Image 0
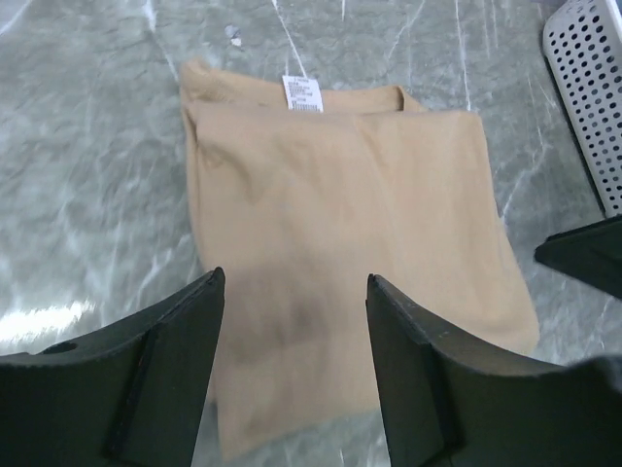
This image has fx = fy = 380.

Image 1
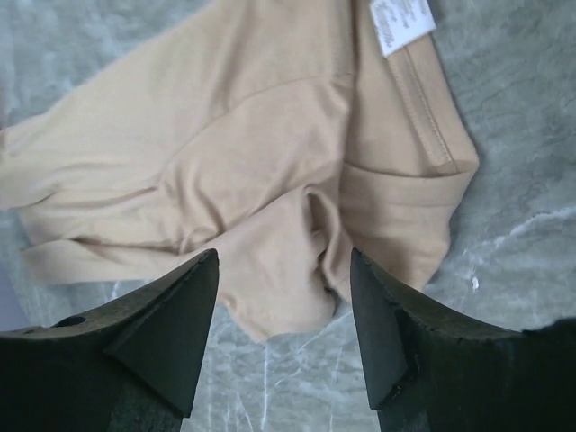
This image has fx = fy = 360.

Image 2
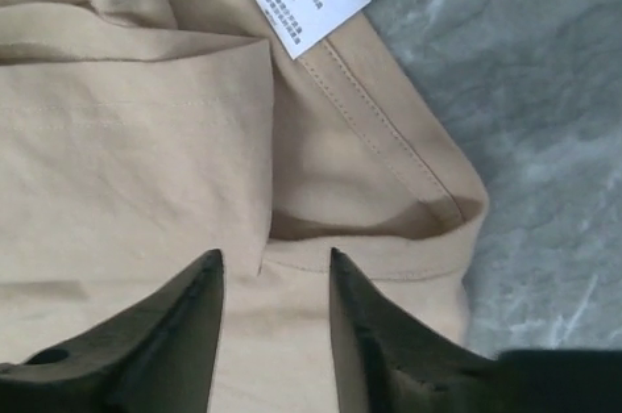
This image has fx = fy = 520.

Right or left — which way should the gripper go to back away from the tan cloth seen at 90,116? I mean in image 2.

Right.

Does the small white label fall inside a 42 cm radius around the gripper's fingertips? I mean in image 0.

Yes.

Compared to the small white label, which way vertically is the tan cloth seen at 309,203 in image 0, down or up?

Down.

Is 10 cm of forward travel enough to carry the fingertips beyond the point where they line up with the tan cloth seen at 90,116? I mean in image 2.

Yes.

